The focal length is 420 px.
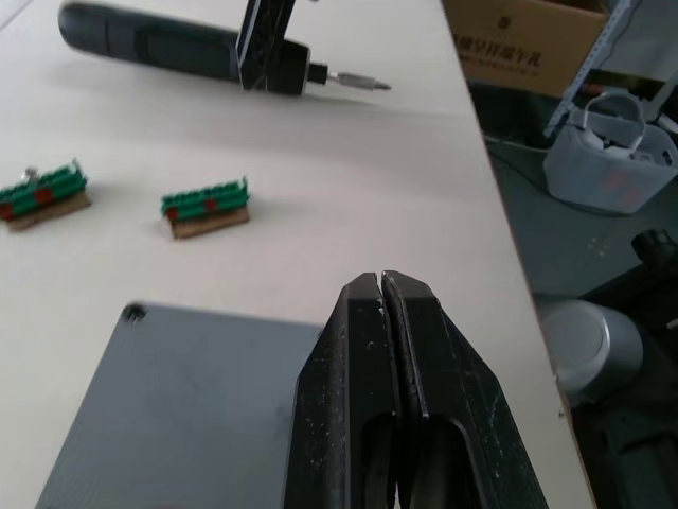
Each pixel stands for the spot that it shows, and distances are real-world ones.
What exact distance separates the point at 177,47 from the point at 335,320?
30.3cm

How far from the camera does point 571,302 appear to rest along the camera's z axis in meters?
0.385

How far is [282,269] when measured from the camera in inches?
9.05

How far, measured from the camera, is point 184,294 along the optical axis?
0.214m

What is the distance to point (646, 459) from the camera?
0.925 ft

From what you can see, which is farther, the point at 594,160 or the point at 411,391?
the point at 594,160

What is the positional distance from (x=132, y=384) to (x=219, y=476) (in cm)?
3.9

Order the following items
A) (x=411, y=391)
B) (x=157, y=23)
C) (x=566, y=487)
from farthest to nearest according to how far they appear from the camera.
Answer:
(x=157, y=23) > (x=566, y=487) > (x=411, y=391)

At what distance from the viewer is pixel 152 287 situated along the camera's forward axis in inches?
8.41

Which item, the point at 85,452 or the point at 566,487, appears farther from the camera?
the point at 566,487

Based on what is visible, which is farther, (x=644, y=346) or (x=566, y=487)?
(x=644, y=346)

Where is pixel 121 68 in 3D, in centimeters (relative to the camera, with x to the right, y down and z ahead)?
(-16.6, -14.0, 31.6)

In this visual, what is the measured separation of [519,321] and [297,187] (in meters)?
0.154

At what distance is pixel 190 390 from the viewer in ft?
0.417

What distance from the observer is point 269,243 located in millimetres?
239

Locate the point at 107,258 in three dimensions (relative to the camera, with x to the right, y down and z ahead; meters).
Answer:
(-0.123, 0.003, 0.221)

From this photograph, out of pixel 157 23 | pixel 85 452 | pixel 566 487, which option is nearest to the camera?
pixel 85 452

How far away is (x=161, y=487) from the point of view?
0.111m

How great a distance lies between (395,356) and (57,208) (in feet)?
0.780

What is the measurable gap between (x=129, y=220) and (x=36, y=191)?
0.048 m

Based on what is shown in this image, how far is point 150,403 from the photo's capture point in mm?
124

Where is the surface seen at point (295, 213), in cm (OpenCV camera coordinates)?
(-2.7, -2.4, 25.5)
